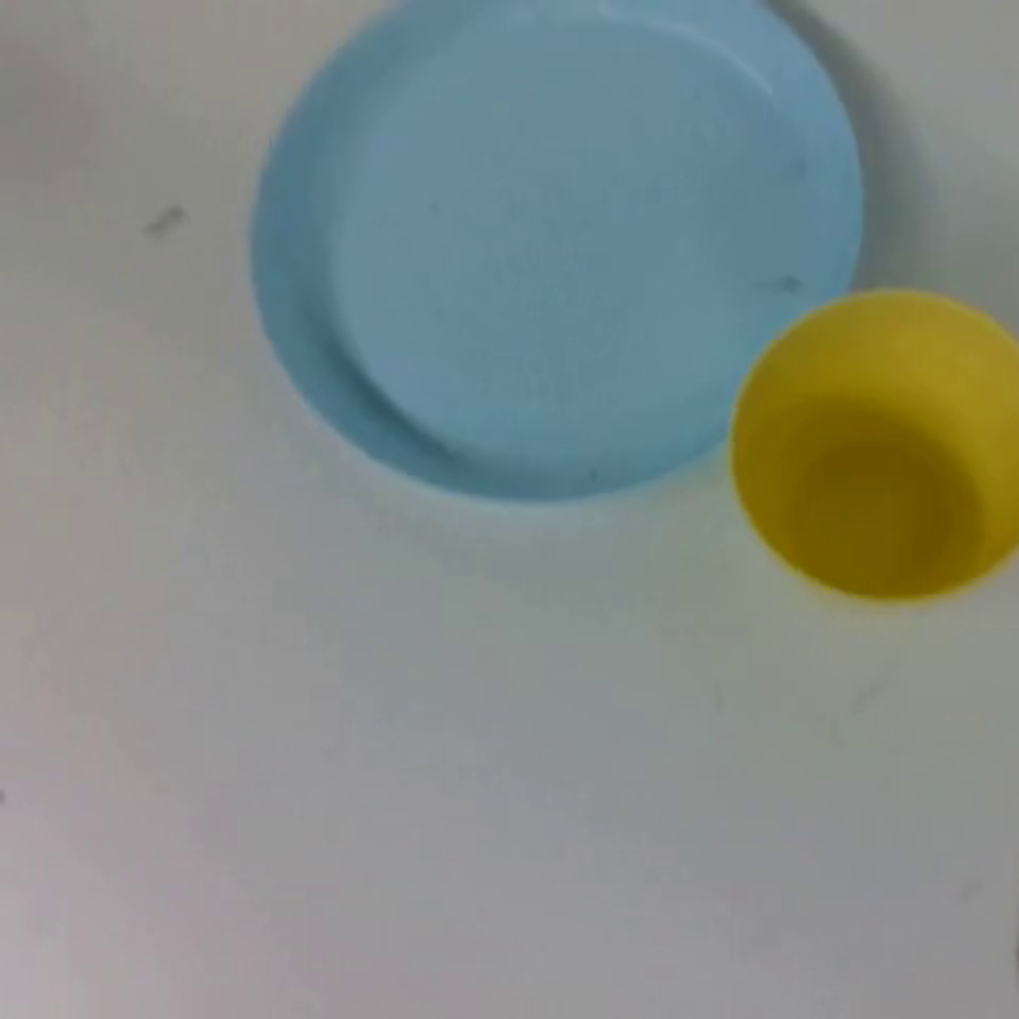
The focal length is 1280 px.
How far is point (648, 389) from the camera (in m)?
0.40
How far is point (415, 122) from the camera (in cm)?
41.8
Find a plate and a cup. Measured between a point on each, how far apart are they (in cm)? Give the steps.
Plate: at (559, 238), depth ~ 40.8 cm
Cup: at (894, 442), depth ~ 38.3 cm
Gap in the image plane ~ 12.2 cm
Depth gap = 40.8 - 38.3 = 2.5 cm
Straight-line distance = sqrt(gap in the image plane**2 + depth gap**2) = sqrt(12.2**2 + 2.5**2) = 12.5 cm
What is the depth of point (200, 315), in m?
0.42
